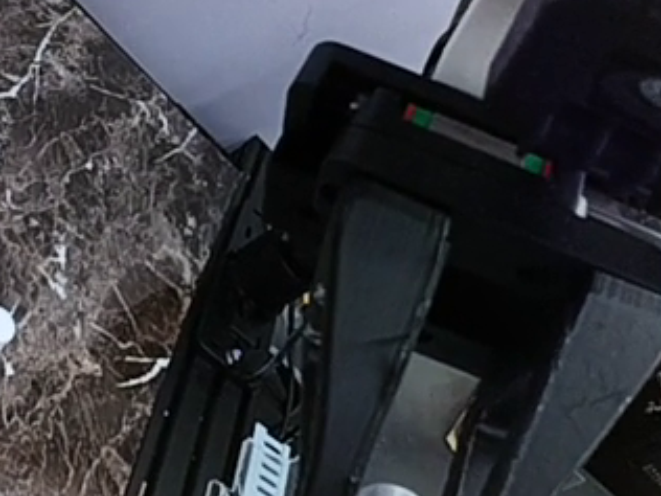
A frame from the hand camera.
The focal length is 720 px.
[request] Tell me the distance from the viewpoint to pixel column 471, row 193.
[reply] About 12.7 cm.
[request] Does pixel column 327, row 291 lie farther from the camera than pixel column 647, row 86?
[reply] Yes.
[request] Quick one: pixel column 490, row 128 or pixel column 28, row 166, which is farther out from the camera?
[reply] Pixel column 28, row 166.
[request] Guess how far pixel column 532, row 210 is from the lens.
[reply] About 12.7 cm.
[request] Find the depth of pixel column 655, row 47.
[reply] About 6.1 cm.
